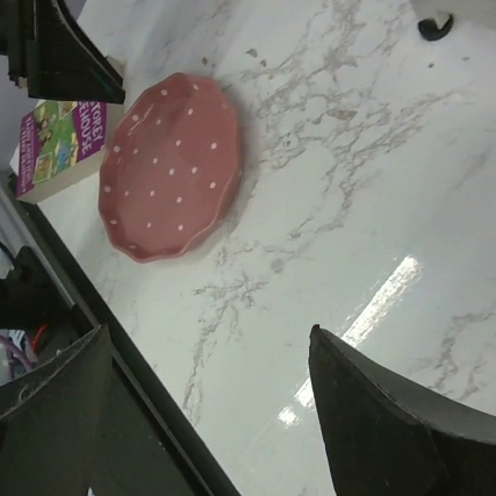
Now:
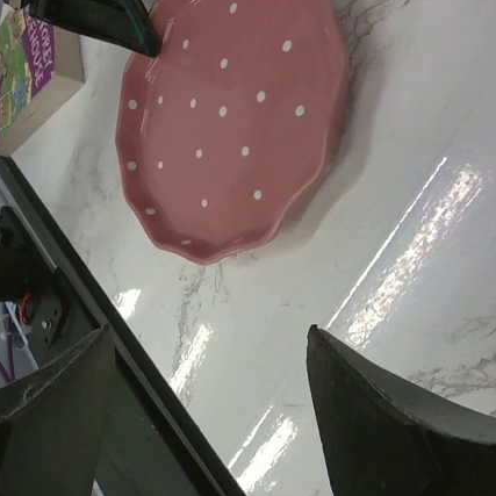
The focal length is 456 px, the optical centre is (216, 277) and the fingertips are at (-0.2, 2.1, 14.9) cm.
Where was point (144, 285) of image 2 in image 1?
[164, 324]
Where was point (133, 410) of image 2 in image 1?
[140, 429]
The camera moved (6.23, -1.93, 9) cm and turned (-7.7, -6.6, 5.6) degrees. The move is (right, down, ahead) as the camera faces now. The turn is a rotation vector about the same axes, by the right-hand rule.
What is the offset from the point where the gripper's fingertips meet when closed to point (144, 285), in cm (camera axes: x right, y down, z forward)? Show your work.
Match in image 1: (164, 324)
Lens distortion: small
With the camera's turn undone = (164, 324) rotated by (7.7, 6.6, -5.6) degrees = (219, 265)
Parallax in x = 219 - 144 = 75 px
Pixels from centre = 219 - 216 = 3 px
Depth = (focal length * move right - pixels from centre * move ahead) / parallax = (456 * 6.23 - 3 * 9) / 75 = (2840.88 - 27) / 75 = 2813.88 / 75 = 37.5 cm
Right of the camera = (x - centre x) * depth / focal length = (144 - 216) * 37.5 / 456 = -5.9 cm
Down from the camera = (y - centre y) * depth / focal length = (285 - 277) * 37.5 / 456 = 0.7 cm
From the fingertips = (right, down, depth) - fingertips = (-5.9, 0.7, 37.5) - (-0.2, 2.1, 14.9) = (-5.7, -1.4, 22.6) cm
Between the fingers? no
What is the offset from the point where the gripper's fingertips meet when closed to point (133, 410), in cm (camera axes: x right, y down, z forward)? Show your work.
Match in image 1: (140, 429)
Lens distortion: small
With the camera's turn undone = (140, 429) rotated by (7.7, 6.6, -5.6) degrees = (206, 366)
Parallax in x = 206 - 133 = 73 px
Pixels from centre = 206 - 216 = -10 px
Depth = (focal length * move right - pixels from centre * move ahead) / parallax = (456 * 6.23 - (-10) * 9) / 73 = (2840.88 - (-90)) / 73 = 2930.88 / 73 = 40.1 cm
Right of the camera = (x - centre x) * depth / focal length = (133 - 216) * 40.1 / 456 = -7.3 cm
Down from the camera = (y - centre y) * depth / focal length = (410 - 277) * 40.1 / 456 = 11.7 cm
From the fingertips = (right, down, depth) - fingertips = (-7.3, 11.7, 40.1) - (-0.2, 2.1, 14.9) = (-7.1, 9.6, 25.2) cm
Between the fingers? no
